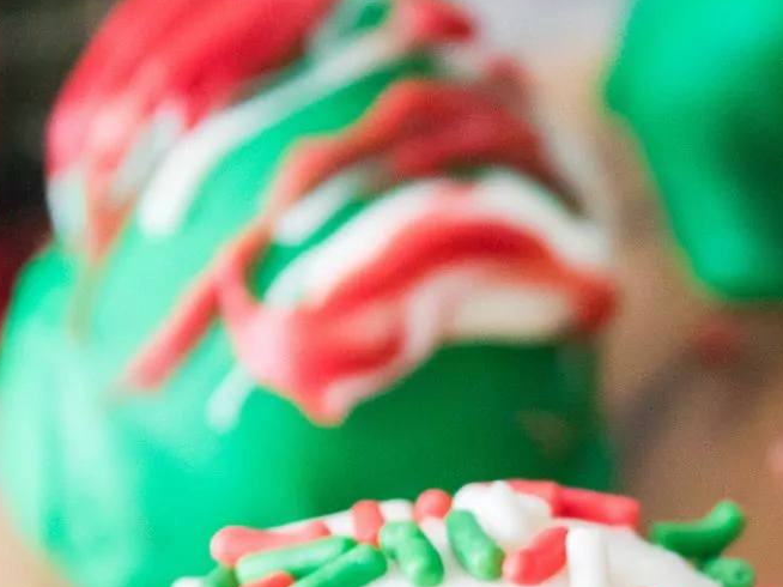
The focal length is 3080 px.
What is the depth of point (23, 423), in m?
0.170
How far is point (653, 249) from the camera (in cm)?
20.2
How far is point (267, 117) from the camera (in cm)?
16.7
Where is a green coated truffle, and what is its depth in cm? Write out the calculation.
Pixel: (213, 410)
Endpoints: (7, 502), (529, 157)
Size in the image = sqrt((529 - 7)**2 + (502 - 157)**2) = 626 px
True size ~ 3.4 cm
Distance from the camera = focal length * true size / size in the image = 3080 * 3.4 / 626 = 16.7 cm
